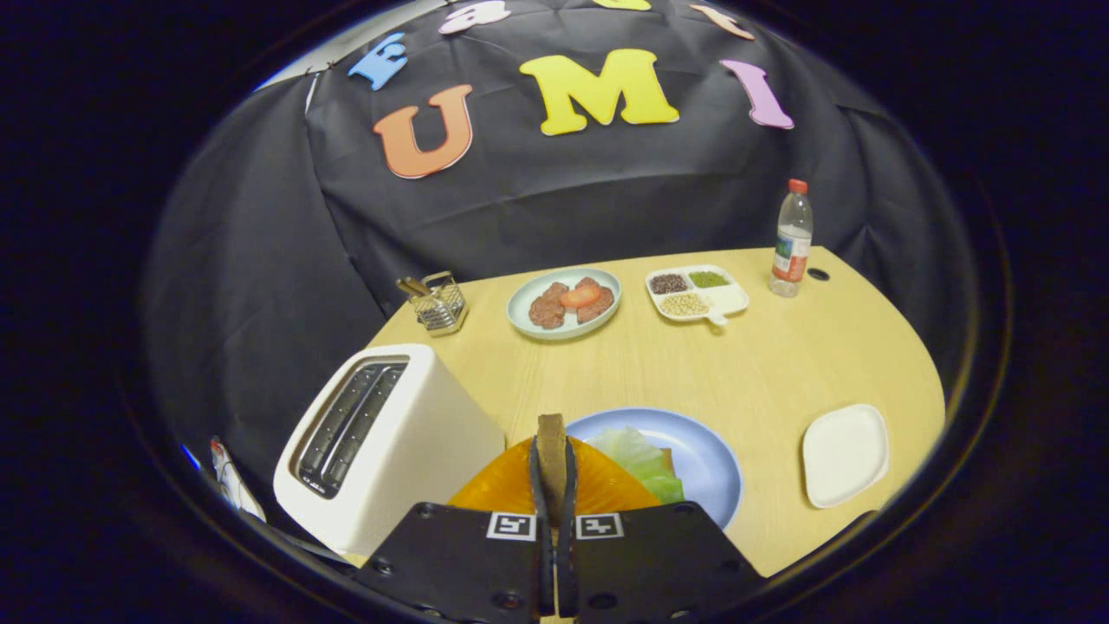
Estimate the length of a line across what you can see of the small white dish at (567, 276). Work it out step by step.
True span ≈ 20.1 cm
Edge pixels: (510, 322), (620, 285)
Span in the image = sqrt((620 - 510)^2 + (322 - 285)^2) = 116 px
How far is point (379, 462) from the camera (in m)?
0.103
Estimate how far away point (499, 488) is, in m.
0.086
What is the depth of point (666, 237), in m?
0.685
